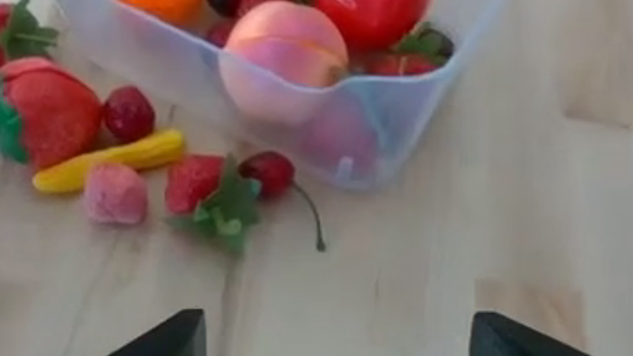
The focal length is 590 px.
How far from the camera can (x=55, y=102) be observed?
23.6 cm

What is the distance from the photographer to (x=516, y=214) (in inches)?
10.40

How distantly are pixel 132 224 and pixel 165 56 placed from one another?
0.239 feet

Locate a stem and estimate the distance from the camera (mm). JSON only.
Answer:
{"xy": [319, 234], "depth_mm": 247}

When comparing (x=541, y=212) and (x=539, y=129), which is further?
(x=539, y=129)

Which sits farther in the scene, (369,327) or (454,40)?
(454,40)

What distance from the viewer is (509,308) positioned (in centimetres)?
23.9

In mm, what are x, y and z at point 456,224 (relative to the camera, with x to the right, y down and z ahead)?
(61, 21, 259)

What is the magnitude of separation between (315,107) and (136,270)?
0.098 meters

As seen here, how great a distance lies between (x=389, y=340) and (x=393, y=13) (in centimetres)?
14.5

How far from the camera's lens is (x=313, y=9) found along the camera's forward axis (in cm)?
25.9

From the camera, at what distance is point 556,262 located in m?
0.252

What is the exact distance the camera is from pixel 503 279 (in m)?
0.246

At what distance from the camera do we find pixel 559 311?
0.786 feet

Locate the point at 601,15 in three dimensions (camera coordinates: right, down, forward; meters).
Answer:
(0.157, -0.089, 0.340)

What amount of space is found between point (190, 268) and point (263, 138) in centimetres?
6.5

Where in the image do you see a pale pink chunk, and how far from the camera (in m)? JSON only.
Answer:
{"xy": [114, 194], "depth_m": 0.231}

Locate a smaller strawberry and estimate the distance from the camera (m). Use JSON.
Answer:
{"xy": [2, 33], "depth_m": 0.263}

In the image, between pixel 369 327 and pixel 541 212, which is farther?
pixel 541 212

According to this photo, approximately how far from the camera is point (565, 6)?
0.343m
